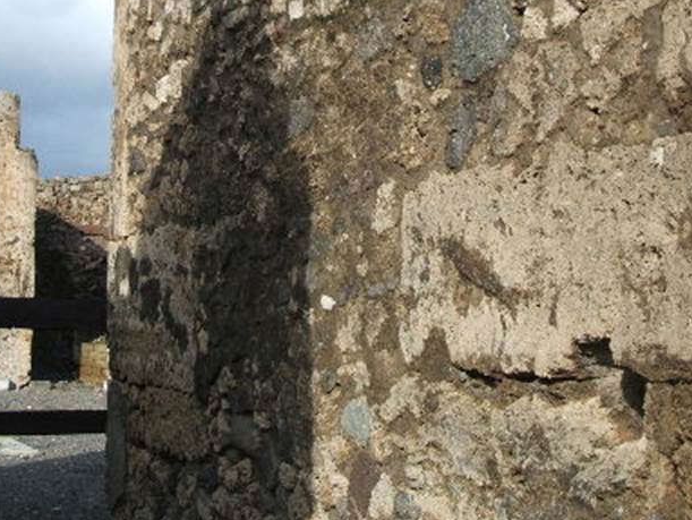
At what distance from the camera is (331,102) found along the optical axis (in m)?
3.89

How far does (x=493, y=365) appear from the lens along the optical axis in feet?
10.2

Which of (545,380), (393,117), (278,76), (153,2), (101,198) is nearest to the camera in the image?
(545,380)

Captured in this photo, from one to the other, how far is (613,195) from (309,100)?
1.48 meters

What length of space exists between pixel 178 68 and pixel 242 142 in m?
0.72

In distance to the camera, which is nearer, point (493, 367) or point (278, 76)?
point (493, 367)

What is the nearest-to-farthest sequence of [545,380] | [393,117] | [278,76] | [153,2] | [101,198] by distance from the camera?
1. [545,380]
2. [393,117]
3. [278,76]
4. [153,2]
5. [101,198]

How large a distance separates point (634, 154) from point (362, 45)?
1.24 metres

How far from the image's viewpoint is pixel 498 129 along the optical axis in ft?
10.3

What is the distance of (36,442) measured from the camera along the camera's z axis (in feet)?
31.1

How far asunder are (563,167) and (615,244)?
253mm

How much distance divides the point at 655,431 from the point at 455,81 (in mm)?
1114

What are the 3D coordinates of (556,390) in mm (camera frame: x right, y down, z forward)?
(484, 299, 2945)

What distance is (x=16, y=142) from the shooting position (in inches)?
555

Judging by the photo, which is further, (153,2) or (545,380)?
(153,2)

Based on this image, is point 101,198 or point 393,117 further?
point 101,198

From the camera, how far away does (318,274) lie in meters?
3.90

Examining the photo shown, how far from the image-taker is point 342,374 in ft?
12.3

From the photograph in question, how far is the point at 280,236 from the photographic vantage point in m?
4.15

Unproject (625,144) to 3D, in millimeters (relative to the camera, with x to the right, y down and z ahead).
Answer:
(604, -250, 2748)

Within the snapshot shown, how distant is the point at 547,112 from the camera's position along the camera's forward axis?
2966 millimetres

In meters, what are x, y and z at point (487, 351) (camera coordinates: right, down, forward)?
(0.35, 0.22, 3.13)

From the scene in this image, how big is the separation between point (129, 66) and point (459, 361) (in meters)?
2.83
